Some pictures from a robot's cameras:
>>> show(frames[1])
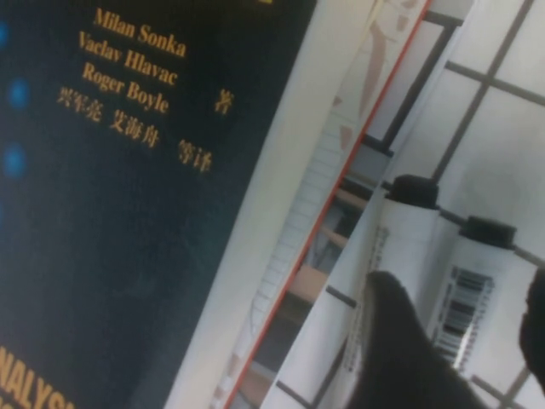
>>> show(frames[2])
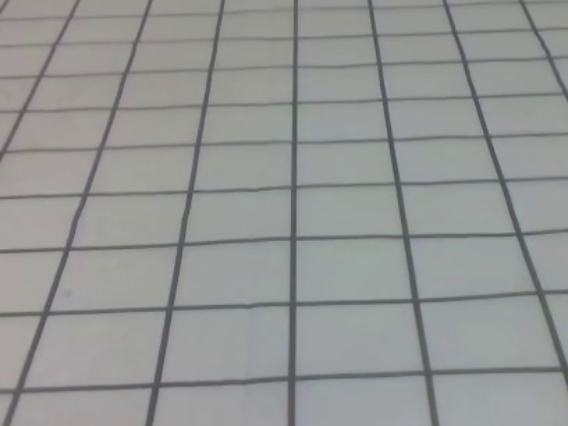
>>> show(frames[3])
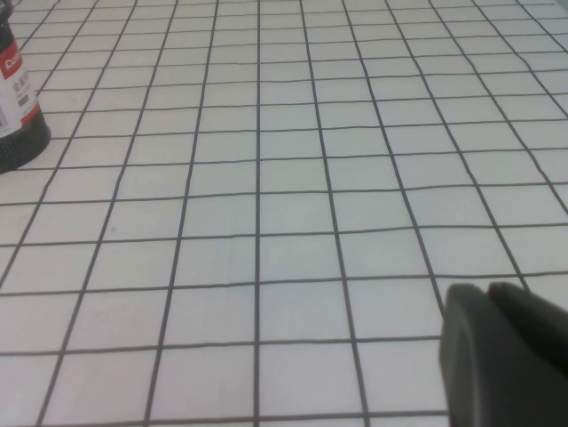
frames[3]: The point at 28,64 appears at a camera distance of 52.0 centimetres.
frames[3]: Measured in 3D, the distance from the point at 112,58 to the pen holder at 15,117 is 17.2 centimetres.
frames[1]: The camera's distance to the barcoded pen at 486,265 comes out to 14.5 centimetres.
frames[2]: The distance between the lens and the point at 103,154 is 42.3 centimetres.
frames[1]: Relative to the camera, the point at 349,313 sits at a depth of 17.2 centimetres.
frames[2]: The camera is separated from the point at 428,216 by 36.8 centimetres.
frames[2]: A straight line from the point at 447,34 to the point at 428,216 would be 18.4 centimetres long.
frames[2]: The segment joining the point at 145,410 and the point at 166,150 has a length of 16.8 centimetres.
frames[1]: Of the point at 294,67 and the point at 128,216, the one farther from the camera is the point at 128,216.
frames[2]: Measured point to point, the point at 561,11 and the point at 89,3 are 30.3 centimetres apart.
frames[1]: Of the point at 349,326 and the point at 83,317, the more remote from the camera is the point at 349,326.
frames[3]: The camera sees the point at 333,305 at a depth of 28.6 centimetres.
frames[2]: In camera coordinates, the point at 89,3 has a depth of 57.2 centimetres.
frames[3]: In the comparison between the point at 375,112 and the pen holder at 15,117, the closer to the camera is the pen holder at 15,117.
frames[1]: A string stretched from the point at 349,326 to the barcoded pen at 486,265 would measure 4.9 centimetres.
